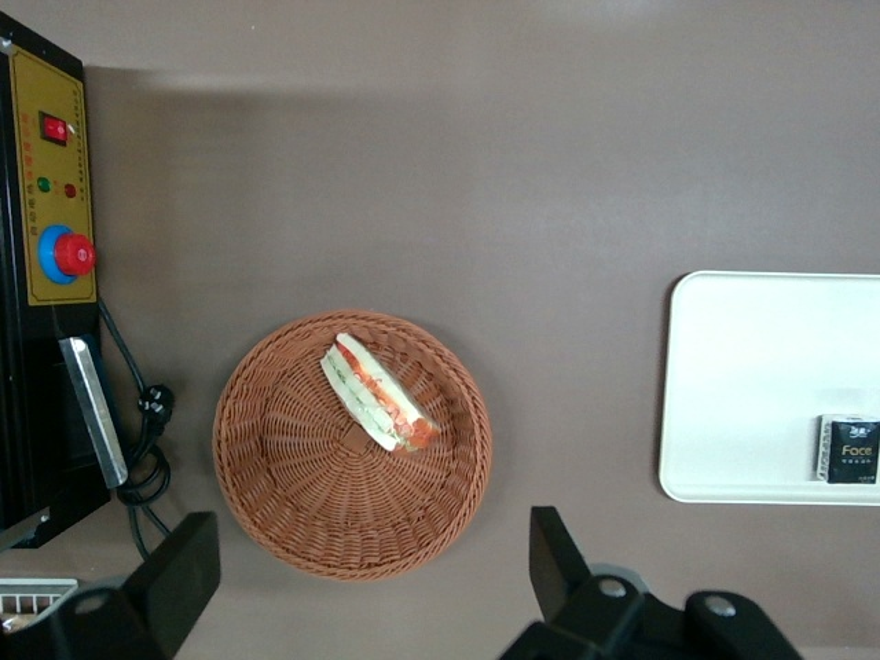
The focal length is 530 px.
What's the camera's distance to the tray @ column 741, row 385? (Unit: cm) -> 60.6 cm
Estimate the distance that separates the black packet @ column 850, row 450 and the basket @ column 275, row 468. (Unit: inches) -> 25.6 in
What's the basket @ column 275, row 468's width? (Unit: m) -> 0.290 m
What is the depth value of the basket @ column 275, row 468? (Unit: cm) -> 59.9 cm
